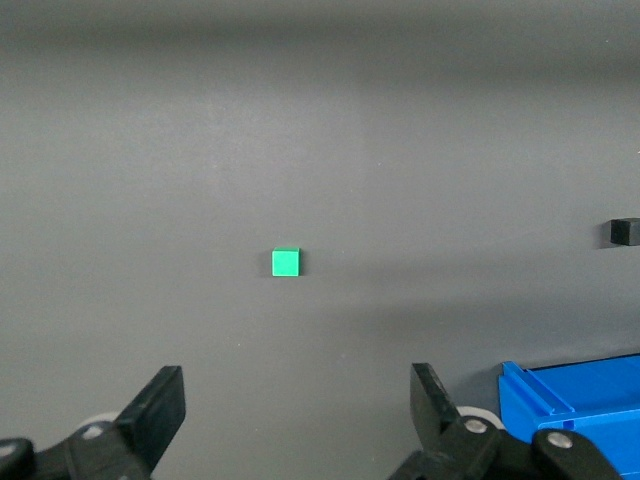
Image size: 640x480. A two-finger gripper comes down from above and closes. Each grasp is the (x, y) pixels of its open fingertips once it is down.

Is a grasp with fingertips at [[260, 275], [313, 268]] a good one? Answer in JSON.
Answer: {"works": true}

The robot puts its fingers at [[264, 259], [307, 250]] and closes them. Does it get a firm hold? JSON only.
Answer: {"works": true}

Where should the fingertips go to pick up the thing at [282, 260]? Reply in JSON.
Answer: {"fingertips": [[267, 261], [305, 261]]}

